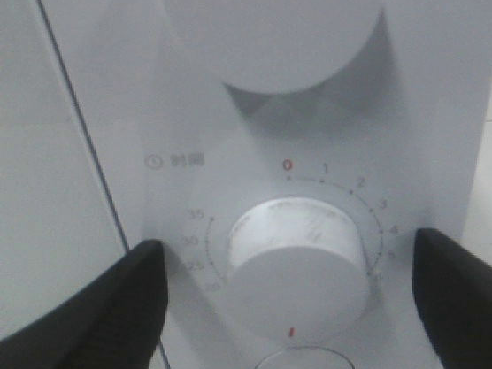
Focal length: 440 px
- If this photo were rotated 180 degrees, which would then sit nearer the bottom edge, the larger power knob at (270, 15) or the white timer knob at (296, 272)?
- The larger power knob
- Sorting by position in the frame with the highest in the image listed first, which of the larger power knob at (270, 15) or the white timer knob at (296, 272) comes first?
- The larger power knob
